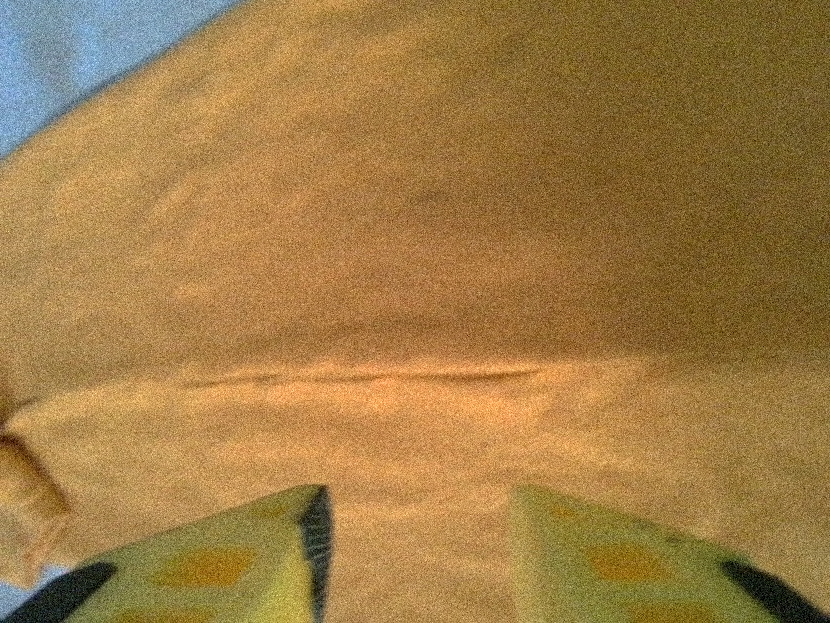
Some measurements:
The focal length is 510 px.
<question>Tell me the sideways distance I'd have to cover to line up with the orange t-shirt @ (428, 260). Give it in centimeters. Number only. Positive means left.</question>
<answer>-0.3</answer>
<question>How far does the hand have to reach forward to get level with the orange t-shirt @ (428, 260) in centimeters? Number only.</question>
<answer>6.3</answer>
